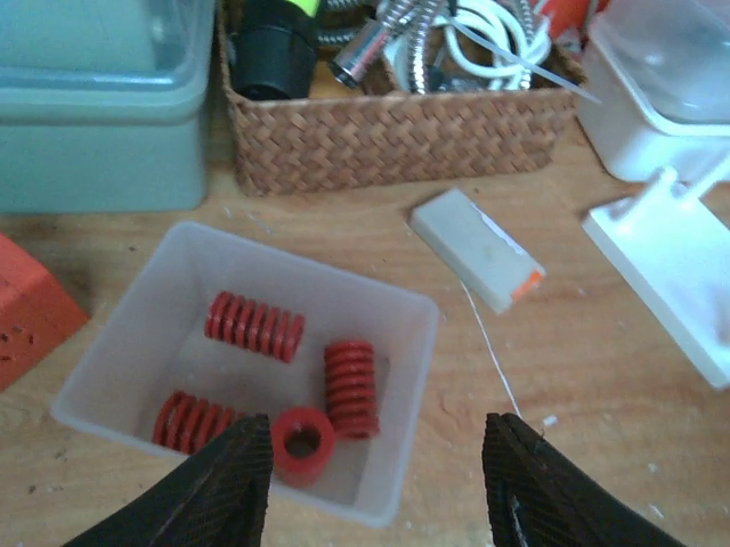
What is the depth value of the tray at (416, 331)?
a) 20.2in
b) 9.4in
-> b)
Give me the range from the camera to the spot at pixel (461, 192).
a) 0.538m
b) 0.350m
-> b)
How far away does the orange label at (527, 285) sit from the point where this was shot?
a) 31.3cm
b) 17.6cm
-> a)
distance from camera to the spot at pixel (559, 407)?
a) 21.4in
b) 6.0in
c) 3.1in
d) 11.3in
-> d)
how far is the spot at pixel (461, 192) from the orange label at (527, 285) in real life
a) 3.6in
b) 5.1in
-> a)
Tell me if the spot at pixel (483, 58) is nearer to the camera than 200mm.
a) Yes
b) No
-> b)
